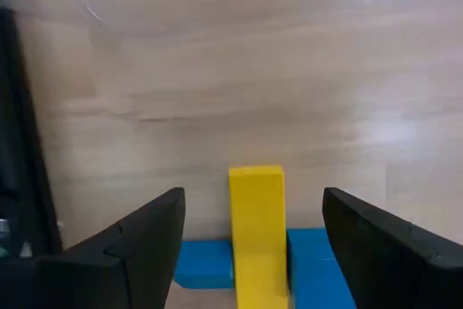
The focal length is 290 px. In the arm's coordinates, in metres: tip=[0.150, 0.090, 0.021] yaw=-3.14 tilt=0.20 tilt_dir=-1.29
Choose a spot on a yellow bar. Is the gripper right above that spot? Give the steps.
Yellow bar: at (256, 224)
Spot straight below the gripper: (256, 189)
Gap right in the picture ≈ 0.000 m
Gap up in the picture ≈ -0.016 m
Picture right, in the arm's axes = (cos(yaw), sin(yaw)) = (cos(-3.14), sin(-3.14)) = (-1.000, -0.002)
Picture up, in the arm's axes = (-sin(yaw), cos(yaw)) = (0.002, -1.000)
Move = gap right × picture right + gap up × picture up = 0.000 × (-1.000, -0.002) + (-0.016) × (0.002, -1.000) = (0.000, 0.016) m
Goal = tip + move = (0.150, 0.090) + (0.000, 0.016) = (0.150, 0.106) m
Distance to move = √(0.000² + 0.016²) = 0.016 m
Lined up (within 0.02 m)? 0.016 < 0.02, so yes
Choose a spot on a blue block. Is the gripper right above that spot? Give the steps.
Blue block: at (318, 273)
Spot straight below the gripper: (256, 189)
Gap right in the picture ≈ 0.026 m
Gap up in the picture ≈ -0.031 m
Picture right, in the arm's axes = (cos(yaw), sin(yaw)) = (cos(-3.14), sin(-3.14)) = (-1.000, -0.002)
Picture up, in the arm's axes = (-sin(yaw), cos(yaw)) = (0.002, -1.000)
Move = gap right × picture right + gap up × picture up = 0.026 × (-1.000, -0.002) + (-0.031) × (0.002, -1.000) = (-0.026, 0.031) m
Goal = tip + move = (0.150, 0.090) + (-0.026, 0.031) = (0.124, 0.121) m
Distance to move = √((-0.026)² + 0.031²) = 0.040 m
Lined up (within 0.02 m)? 0.040 ≥ 0.02, so no
